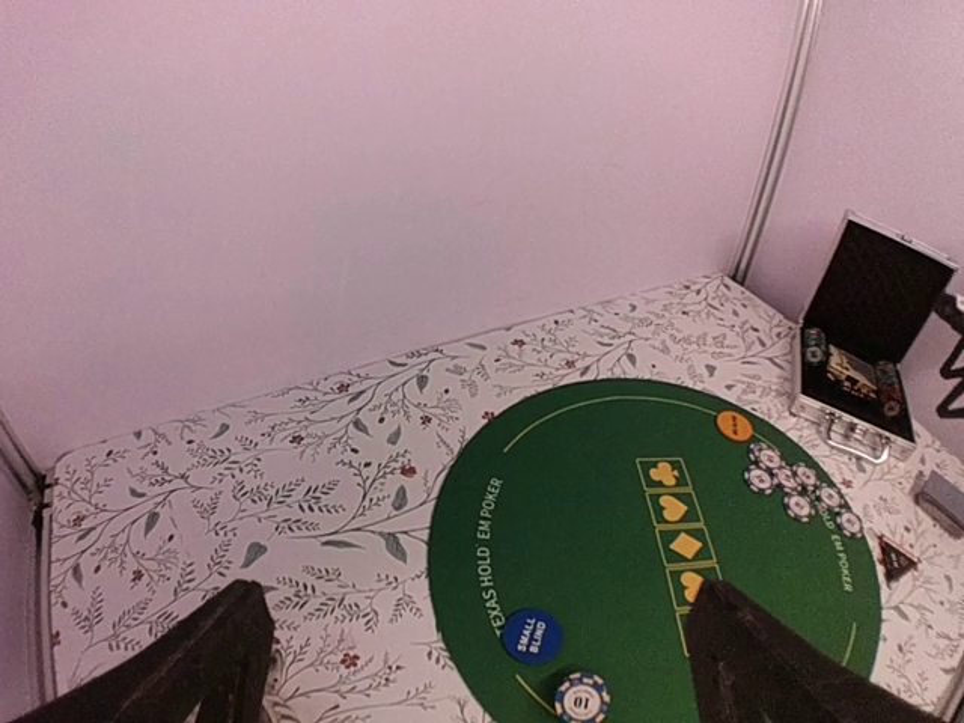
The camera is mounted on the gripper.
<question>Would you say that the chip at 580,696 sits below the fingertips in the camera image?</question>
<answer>yes</answer>
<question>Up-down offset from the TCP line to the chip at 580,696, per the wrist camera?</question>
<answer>11 inches down</answer>
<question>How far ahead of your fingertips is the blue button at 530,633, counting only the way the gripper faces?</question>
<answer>7 inches</answer>
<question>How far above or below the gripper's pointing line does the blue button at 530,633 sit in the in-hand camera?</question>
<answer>11 inches down</answer>
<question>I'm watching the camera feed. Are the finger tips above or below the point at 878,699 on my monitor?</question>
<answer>above</answer>
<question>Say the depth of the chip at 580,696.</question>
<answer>12 inches</answer>
